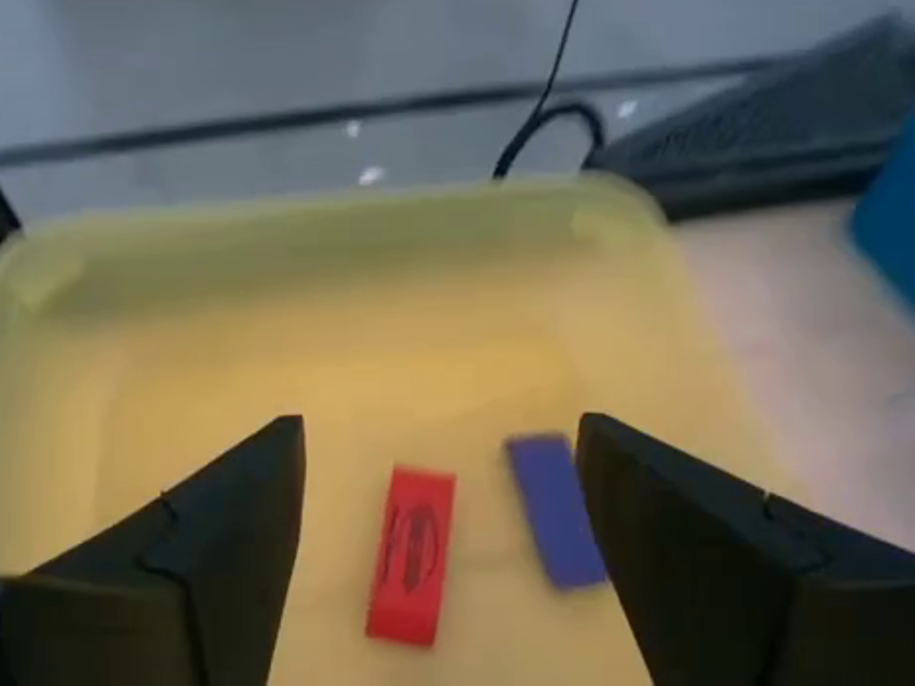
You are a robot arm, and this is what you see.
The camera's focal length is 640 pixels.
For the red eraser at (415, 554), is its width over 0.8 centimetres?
yes
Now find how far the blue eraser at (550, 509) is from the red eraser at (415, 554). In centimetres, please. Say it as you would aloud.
five centimetres
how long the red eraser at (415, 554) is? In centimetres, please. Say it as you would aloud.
five centimetres
